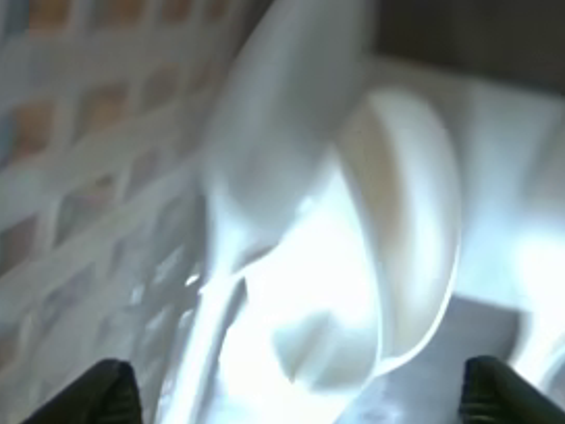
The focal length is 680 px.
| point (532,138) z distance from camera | 0.130m |
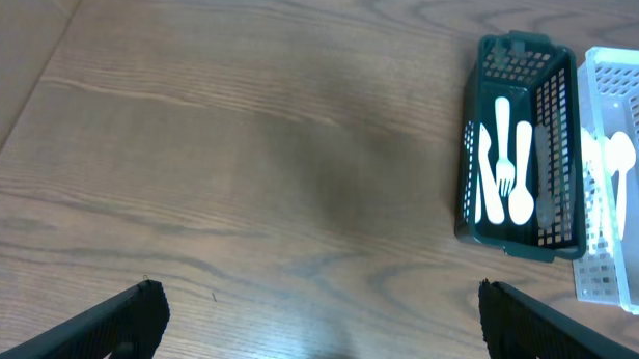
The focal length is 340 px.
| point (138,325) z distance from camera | 0.083m |
